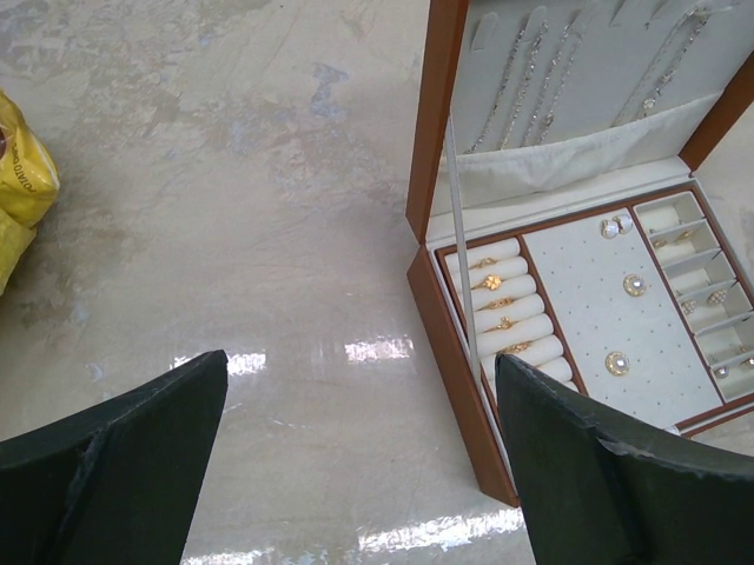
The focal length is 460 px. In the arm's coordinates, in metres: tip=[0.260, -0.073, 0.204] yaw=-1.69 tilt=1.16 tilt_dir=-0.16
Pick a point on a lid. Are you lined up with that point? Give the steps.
Lid: pixel (569, 91)
Going straight down, the gripper lands at: (343, 402)
Gap right in the picture ~ 0.119 m
Gap up in the picture ~ 0.161 m
Picture right, in the arm's axes = (cos(yaw), sin(yaw)) = (cos(-1.69), sin(-1.69)) = (-0.119, -0.993)
Picture up, in the arm's axes = (-sin(yaw), cos(yaw)) = (0.993, -0.119)
Move = gap right * picture right + gap up * picture up = 0.119 * (-0.119, -0.993) + 0.161 * (0.993, -0.119) = (0.146, -0.137) m
Goal = tip + move = (0.260, -0.073) + (0.146, -0.137) = (0.406, -0.210) m
Length of the move = sqrt(0.146**2 + (-0.137)**2) = 0.200 m
Lined up (within 0.02 m)? 0.200 >= 0.02, so no
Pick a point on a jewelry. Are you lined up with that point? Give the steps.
Jewelry: pixel (616, 361)
Going straight down, the gripper lands at: (343, 402)
Gap right in the picture ~ 0.175 m
Gap up in the picture ~ 0.022 m
Picture right, in the arm's axes = (cos(yaw), sin(yaw)) = (cos(-1.69), sin(-1.69)) = (-0.119, -0.993)
Picture up, in the arm's axes = (-sin(yaw), cos(yaw)) = (0.993, -0.119)
Move = gap right * picture right + gap up * picture up = 0.175 * (-0.119, -0.993) + 0.022 * (0.993, -0.119) = (0.001, -0.176) m
Goal = tip + move = (0.260, -0.073) + (0.001, -0.176) = (0.261, -0.249) m
Length of the move = sqrt(0.001**2 + (-0.176)**2) = 0.176 m
Lined up (within 0.02 m)? 0.176 >= 0.02, so no
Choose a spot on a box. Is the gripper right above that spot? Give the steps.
Box: pixel (567, 228)
Going straight down, the gripper lands at: (343, 402)
Gap right in the picture ~ 0.151 m
Gap up in the picture ~ 0.115 m
Picture right, in the arm's axes = (cos(yaw), sin(yaw)) = (cos(-1.69), sin(-1.69)) = (-0.119, -0.993)
Picture up, in the arm's axes = (-sin(yaw), cos(yaw)) = (0.993, -0.119)
Move = gap right * picture right + gap up * picture up = 0.151 * (-0.119, -0.993) + 0.115 * (0.993, -0.119) = (0.096, -0.164) m
Goal = tip + move = (0.260, -0.073) + (0.096, -0.164) = (0.356, -0.237) m
Length of the move = sqrt(0.096**2 + (-0.164)**2) = 0.190 m
Lined up (within 0.02 m)? 0.190 >= 0.02, so no
